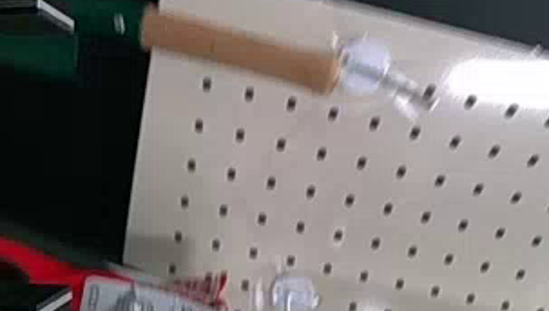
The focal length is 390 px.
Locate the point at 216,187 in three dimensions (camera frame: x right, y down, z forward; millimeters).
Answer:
(-42, 23, 284)

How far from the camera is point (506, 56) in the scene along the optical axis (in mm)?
264

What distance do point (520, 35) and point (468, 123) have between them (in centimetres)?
6.8

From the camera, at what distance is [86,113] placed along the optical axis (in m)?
0.28

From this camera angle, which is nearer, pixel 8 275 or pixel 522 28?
pixel 8 275

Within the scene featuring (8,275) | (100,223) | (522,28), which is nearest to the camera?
(8,275)

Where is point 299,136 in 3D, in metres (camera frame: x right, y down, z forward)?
(0.017, -0.013, 0.275)

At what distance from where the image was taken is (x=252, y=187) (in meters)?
0.28

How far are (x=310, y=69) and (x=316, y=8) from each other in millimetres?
88

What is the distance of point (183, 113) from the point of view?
0.881ft

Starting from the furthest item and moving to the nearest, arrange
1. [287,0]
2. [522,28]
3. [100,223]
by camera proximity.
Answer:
[100,223] → [522,28] → [287,0]

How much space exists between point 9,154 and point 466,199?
340mm

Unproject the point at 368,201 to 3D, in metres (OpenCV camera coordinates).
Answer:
(0.068, 0.034, 0.289)

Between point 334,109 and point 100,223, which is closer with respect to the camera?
point 334,109

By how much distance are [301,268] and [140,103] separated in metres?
0.17

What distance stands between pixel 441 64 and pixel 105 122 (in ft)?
0.77

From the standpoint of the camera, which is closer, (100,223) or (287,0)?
(287,0)

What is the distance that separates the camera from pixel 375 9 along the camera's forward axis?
261mm

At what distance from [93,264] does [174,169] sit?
0.09 metres

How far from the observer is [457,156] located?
28.1cm

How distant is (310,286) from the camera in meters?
0.31

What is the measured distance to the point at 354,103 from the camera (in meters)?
0.27

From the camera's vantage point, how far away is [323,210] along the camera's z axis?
0.29 meters
